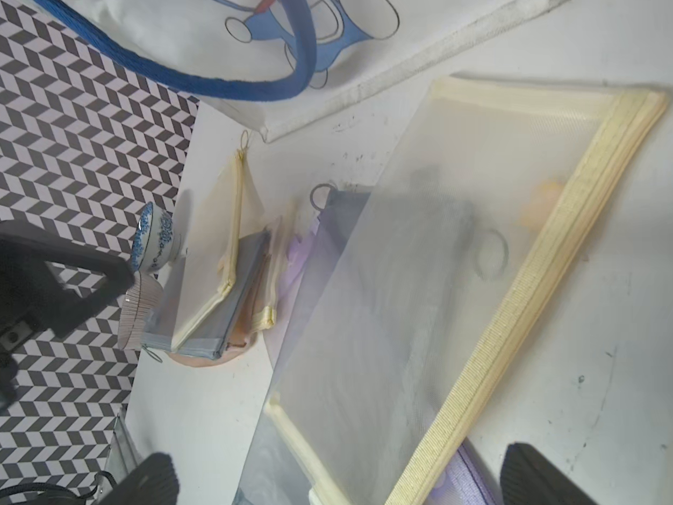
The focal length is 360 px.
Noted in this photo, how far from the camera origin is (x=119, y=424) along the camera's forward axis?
613 mm

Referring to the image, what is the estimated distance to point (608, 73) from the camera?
16.1cm

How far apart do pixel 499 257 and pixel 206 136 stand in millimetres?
544

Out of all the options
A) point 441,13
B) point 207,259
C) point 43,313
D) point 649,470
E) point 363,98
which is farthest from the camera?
point 207,259

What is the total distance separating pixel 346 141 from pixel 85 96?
0.573 meters

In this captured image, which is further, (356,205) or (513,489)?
(356,205)

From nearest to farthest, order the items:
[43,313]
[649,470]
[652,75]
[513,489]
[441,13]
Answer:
[513,489]
[649,470]
[652,75]
[43,313]
[441,13]

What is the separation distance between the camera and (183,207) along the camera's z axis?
597 millimetres

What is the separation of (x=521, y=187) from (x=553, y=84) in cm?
4.9

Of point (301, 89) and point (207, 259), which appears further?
point (207, 259)

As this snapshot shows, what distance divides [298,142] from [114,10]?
0.167 metres

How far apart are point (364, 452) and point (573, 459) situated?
0.093m

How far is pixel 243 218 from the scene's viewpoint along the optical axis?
1.270ft

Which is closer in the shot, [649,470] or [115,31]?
[649,470]

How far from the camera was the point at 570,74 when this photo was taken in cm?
17.3

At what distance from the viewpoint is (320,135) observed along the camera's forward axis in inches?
12.60

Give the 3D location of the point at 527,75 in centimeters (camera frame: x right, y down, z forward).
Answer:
(9.4, -8.2, 18.9)

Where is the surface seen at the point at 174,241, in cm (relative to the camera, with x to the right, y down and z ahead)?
(-27.8, -1.7, 59.7)

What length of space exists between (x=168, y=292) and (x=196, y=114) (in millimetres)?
365

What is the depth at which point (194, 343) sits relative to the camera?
32.9 cm

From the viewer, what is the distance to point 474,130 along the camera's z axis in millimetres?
202

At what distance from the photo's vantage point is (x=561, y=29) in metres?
0.183

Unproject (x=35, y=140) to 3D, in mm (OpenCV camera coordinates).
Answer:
(-498, -173, 563)
